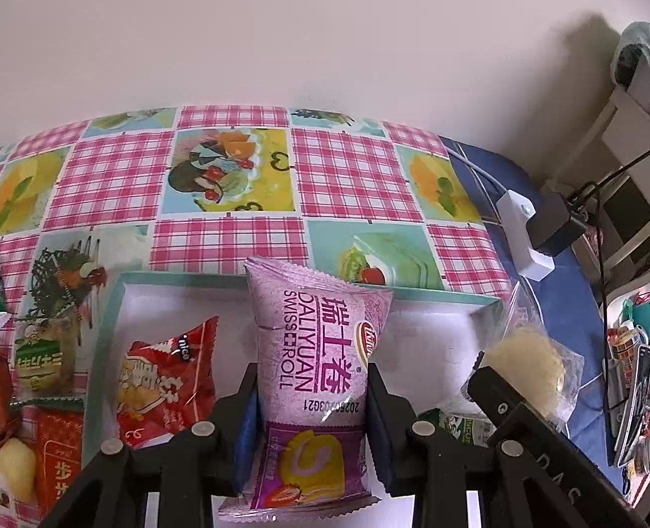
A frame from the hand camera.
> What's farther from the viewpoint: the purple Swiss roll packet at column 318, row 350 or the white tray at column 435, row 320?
In this photo, of the purple Swiss roll packet at column 318, row 350 and the white tray at column 435, row 320, the more distant one is the white tray.
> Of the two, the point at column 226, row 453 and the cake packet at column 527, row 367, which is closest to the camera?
Depth-wise, of the point at column 226, row 453 and the cake packet at column 527, row 367, the nearer is the point at column 226, row 453.
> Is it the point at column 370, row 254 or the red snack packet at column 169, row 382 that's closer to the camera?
Looking at the point at column 370, row 254 and the red snack packet at column 169, row 382, what sits nearer the lens is the red snack packet at column 169, row 382.
